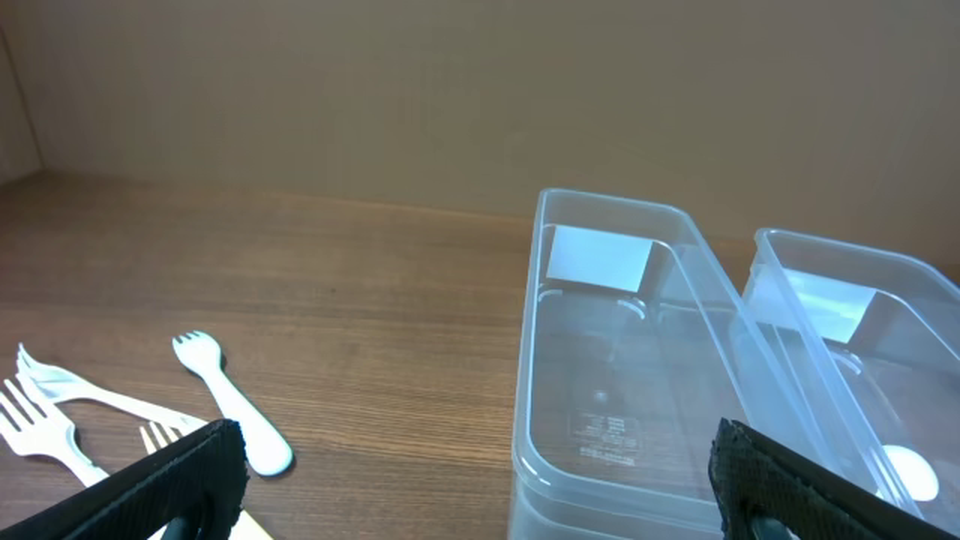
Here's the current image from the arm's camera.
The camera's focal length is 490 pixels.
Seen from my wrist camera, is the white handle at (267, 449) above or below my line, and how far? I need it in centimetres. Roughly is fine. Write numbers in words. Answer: Down: fourteen centimetres.
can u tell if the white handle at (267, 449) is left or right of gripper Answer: Left.
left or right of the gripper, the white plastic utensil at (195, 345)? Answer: Left.
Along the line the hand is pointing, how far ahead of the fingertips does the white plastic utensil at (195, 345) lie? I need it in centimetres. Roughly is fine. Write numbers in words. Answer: Twenty-two centimetres.
